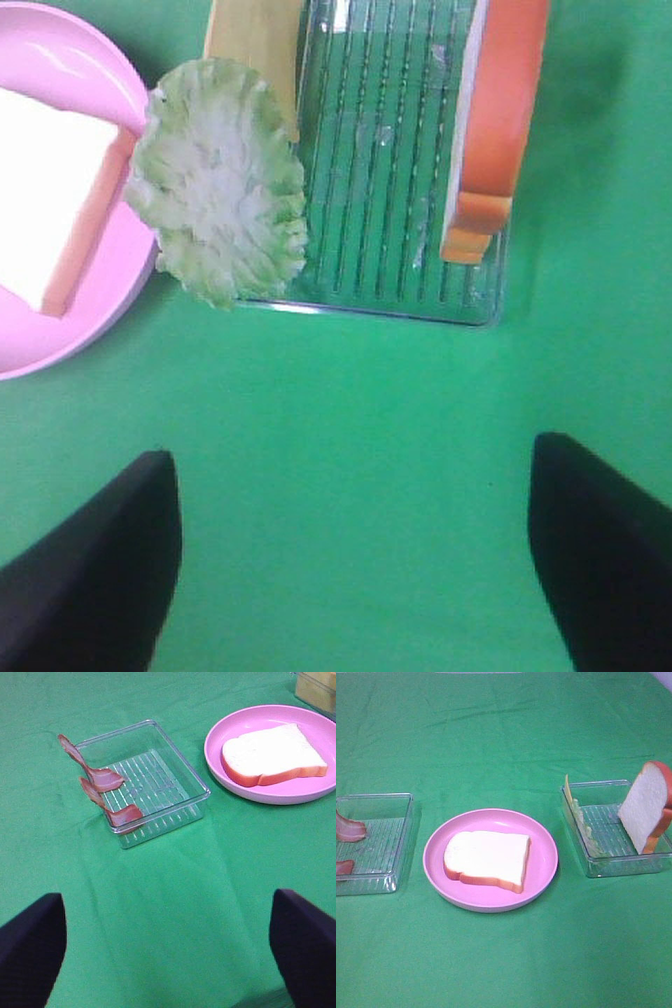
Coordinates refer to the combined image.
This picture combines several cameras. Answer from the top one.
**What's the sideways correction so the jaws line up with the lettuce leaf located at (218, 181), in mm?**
The horizontal offset in the image from the tool tip to the lettuce leaf located at (218, 181) is 49mm left.

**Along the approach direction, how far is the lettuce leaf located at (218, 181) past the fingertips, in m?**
Along the gripper's pointing direction, the lettuce leaf located at (218, 181) lies ahead of the fingertips by 0.20m.

